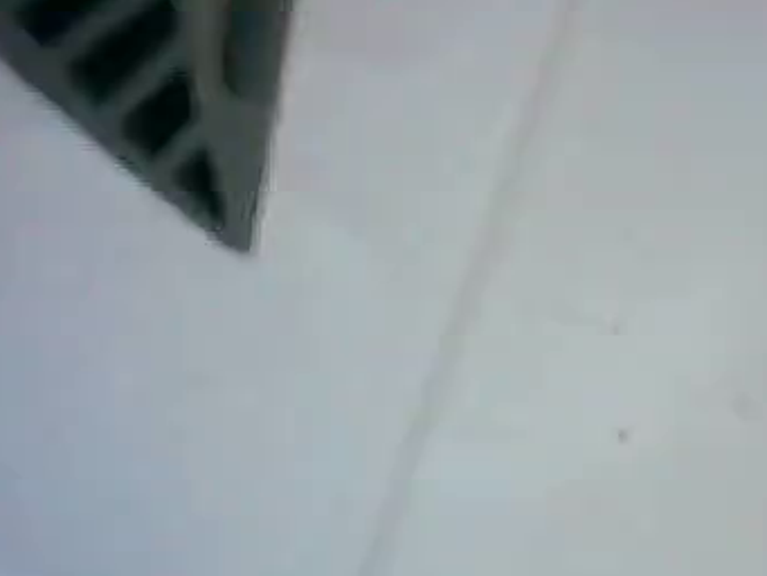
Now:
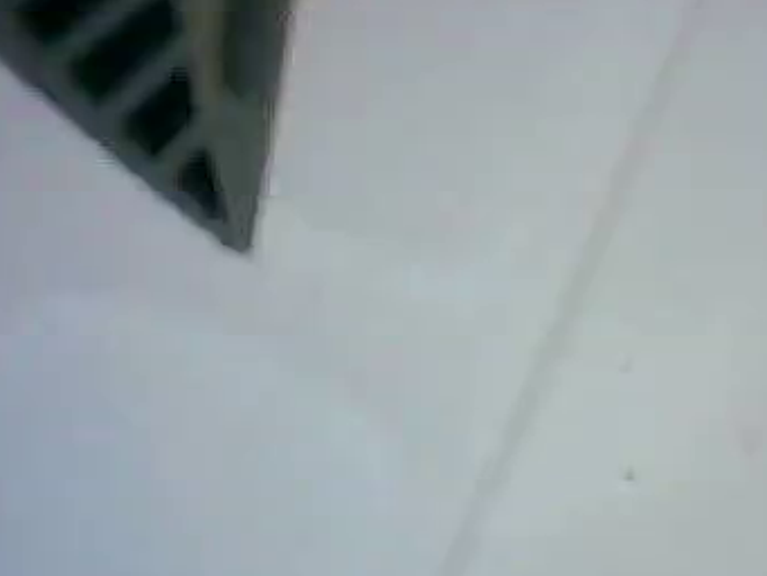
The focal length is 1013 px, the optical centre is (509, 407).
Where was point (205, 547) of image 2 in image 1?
[205, 546]
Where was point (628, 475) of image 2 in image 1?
[628, 473]
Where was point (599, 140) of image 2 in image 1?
[597, 137]
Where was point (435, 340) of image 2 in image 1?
[433, 338]
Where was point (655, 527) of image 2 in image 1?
[655, 525]
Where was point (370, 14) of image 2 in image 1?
[367, 13]
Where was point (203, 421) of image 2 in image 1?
[203, 420]
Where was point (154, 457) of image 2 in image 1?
[153, 456]
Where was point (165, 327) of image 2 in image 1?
[164, 326]
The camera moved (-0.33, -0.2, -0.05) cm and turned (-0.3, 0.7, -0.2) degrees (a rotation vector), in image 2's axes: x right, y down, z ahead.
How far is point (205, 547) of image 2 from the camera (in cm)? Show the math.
Match in image 1: (205, 546)
Lens distortion: small
Without the rotation = (205, 546) rotated by (0.3, -0.7, 0.2) degrees = (191, 540)
Disparity in x = 191 - 205 = -14 px
Pixels from centre = 191 - 509 = -318 px
Depth = (focal length · move right - pixels from centre · move ahead) / disparity = (1013 · (-0.33) - (-318) · (-0.05)) / (-14) = (-334.29 - 15.9) / (-14) = -350.19 / (-14) = 25.0 cm
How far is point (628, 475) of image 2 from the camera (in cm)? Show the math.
Match in image 1: (628, 473)
Lens distortion: small
Without the rotation = (628, 473) rotated by (0.3, -0.7, 0.2) degrees = (615, 468)
Disparity in x = 615 - 628 = -13 px
Pixels from centre = 615 - 509 = 106 px
Depth = (focal length · move right - pixels from centre · move ahead) / disparity = (1013 · (-0.33) - 106 · (-0.05)) / (-13) = (-334.29 - (-5.3)) / (-13) = -328.99 / (-13) = 25.3 cm
